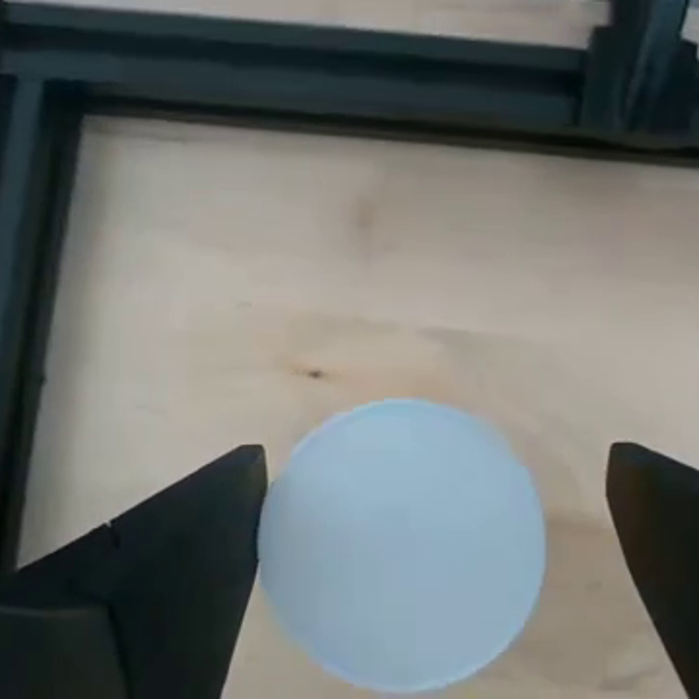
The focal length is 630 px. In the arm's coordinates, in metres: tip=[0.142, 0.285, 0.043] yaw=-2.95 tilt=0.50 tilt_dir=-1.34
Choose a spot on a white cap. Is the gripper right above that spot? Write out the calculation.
White cap: at (400, 548)
Spot straight below the gripper: (446, 465)
Error right in the picture ≈ -0.008 m
Error up in the picture ≈ -0.013 m
Picture right, in the arm's axes = (cos(yaw), sin(yaw)) = (cos(-2.95), sin(-2.95)) = (-0.982, -0.190)
Picture up, in the arm's axes = (-sin(yaw), cos(yaw)) = (0.190, -0.982)
Move = error right * picture right + error up * picture up = -0.008 * (-0.982, -0.190) + (-0.013) * (0.190, -0.982) = (0.005, 0.014) m
New position = tip + move = (0.142, 0.285) + (0.005, 0.014) = (0.147, 0.299) m
Distance to move = sqrt(0.005^2 + 0.014^2) = 0.015 m
Lined up (within 0.02 m)? 0.015 < 0.02, so yes
